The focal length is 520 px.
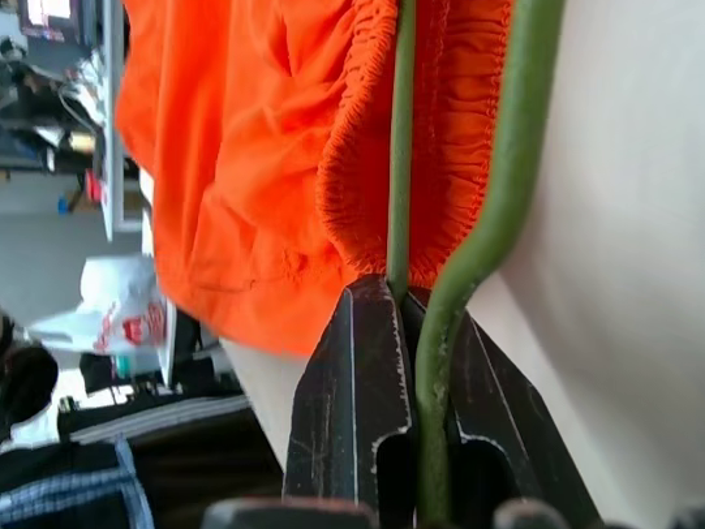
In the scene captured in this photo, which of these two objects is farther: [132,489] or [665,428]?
[132,489]

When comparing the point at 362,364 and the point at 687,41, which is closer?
the point at 362,364

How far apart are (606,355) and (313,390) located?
0.291 feet

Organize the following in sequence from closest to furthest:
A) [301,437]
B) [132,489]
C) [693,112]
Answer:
1. [301,437]
2. [693,112]
3. [132,489]

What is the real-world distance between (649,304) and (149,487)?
771 mm

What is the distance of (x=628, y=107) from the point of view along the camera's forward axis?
11.6cm

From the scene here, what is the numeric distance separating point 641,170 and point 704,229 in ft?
0.063

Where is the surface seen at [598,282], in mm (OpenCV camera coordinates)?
(60, 4, 124)

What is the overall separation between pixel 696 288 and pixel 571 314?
0.102 ft

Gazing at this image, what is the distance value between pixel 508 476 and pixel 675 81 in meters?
0.096

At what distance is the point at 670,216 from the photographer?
0.109 meters

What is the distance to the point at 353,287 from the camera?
0.270 feet

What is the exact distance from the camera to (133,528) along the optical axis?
654 mm

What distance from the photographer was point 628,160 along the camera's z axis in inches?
4.59

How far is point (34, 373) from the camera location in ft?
1.284

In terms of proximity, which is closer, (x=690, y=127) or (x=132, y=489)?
(x=690, y=127)

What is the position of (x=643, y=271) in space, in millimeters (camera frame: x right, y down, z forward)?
(66, 2, 115)

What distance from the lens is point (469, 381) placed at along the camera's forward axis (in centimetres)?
6.4

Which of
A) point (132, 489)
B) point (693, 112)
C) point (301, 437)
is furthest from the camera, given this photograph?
point (132, 489)

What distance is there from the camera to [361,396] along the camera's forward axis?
0.060 metres

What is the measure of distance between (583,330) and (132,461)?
0.761 metres

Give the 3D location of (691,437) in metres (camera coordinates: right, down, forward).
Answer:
(0.072, 0.037, 0.108)

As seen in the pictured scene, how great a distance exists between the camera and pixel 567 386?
13.4 cm
